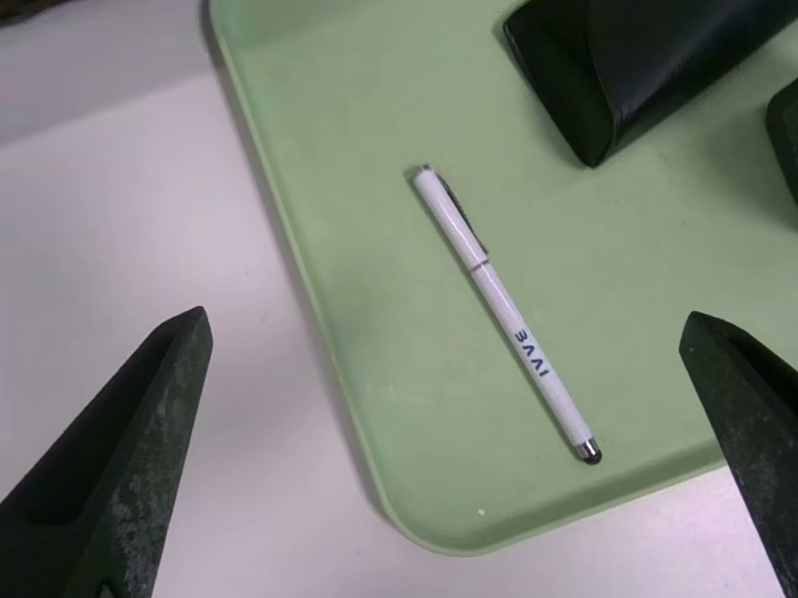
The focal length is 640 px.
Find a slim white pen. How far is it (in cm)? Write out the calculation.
Location: (504, 310)
Edges: (419, 168), (598, 463)
Apparent span = √((598 − 419)² + (463 − 168)²) = 345 px
Real span ≈ 13.8 cm
Depth = focal length × real span / apparent span = 640 × 13.8 / 345 = 25.6 cm
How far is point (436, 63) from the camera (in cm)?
26.6
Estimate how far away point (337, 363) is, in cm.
26.1
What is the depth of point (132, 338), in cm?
26.4
